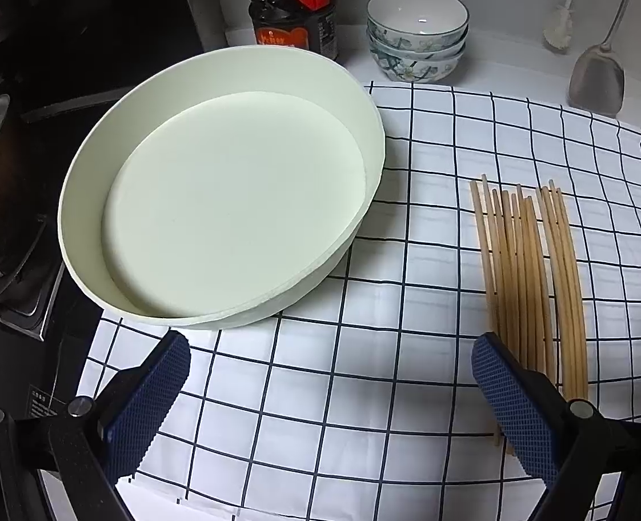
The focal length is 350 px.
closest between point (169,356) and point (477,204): Point (169,356).
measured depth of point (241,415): 24.6 cm.
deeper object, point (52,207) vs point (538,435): Point (52,207).
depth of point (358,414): 24.1 cm.
